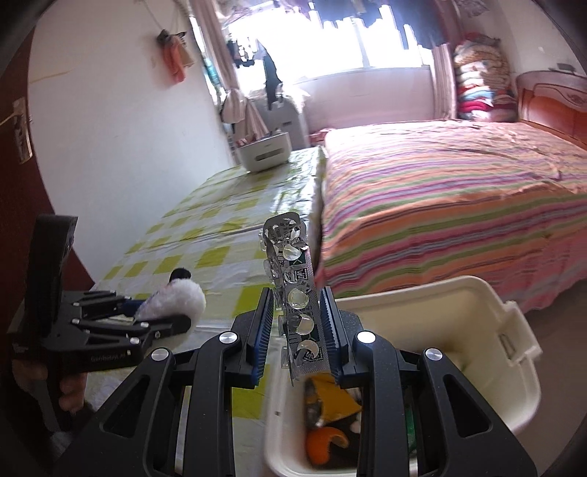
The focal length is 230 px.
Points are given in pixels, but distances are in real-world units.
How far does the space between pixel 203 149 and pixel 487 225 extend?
1.53 m

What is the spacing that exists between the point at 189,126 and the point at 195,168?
29.6 cm

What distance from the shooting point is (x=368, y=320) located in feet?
0.68

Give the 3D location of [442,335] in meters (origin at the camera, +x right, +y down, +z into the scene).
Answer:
(0.167, 0.107, 0.199)

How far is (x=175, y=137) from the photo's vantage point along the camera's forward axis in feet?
3.45

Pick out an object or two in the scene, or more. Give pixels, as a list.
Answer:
- cream bin (488, 330)

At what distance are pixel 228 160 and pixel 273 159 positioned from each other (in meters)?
1.04

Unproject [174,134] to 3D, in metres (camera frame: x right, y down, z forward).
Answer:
(-0.684, -0.606, 1.045)

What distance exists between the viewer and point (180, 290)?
7.28 inches

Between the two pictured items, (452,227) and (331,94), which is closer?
(452,227)

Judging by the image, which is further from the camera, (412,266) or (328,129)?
(328,129)

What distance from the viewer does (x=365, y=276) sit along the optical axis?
34.2 centimetres

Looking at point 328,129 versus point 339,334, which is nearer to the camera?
point 339,334

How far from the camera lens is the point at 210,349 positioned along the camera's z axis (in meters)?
0.07

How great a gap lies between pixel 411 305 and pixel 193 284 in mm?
214

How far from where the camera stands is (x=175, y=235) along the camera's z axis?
51.3 cm

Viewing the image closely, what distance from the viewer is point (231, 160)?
5.641 ft

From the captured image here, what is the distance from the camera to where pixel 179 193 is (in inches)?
42.65
